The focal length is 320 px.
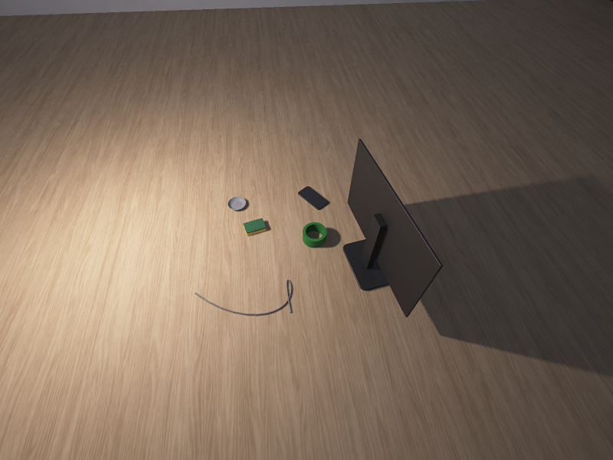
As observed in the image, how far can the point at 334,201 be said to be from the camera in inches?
58.46

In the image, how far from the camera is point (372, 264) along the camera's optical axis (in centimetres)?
124.0

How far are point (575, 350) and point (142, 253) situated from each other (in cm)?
162.3

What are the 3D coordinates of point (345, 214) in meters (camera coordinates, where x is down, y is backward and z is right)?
(-0.071, -1.438, 0.178)

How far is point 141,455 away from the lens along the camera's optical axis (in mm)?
889

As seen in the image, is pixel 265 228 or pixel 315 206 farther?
pixel 315 206

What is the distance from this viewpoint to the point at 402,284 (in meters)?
1.035

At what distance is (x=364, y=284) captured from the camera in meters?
1.213

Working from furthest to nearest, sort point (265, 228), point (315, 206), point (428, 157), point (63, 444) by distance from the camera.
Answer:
point (428, 157)
point (315, 206)
point (265, 228)
point (63, 444)

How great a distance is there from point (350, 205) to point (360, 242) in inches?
6.42

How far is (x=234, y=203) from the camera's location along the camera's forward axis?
145.9 cm

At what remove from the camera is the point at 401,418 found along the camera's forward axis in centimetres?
95.4

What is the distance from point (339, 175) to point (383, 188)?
1.965 feet

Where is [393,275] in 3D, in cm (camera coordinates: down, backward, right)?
(15.5, -108.9, 29.7)

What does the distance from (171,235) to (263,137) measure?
757mm

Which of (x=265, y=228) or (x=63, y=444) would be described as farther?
(x=265, y=228)

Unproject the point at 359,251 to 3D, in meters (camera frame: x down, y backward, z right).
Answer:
(0.089, -1.304, 0.217)

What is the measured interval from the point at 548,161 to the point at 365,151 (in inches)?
48.67

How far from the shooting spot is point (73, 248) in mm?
1301

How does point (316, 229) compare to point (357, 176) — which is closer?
point (357, 176)

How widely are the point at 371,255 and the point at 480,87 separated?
1.700 meters

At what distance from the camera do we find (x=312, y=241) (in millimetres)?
1285

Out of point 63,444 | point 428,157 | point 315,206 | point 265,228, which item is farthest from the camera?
point 428,157
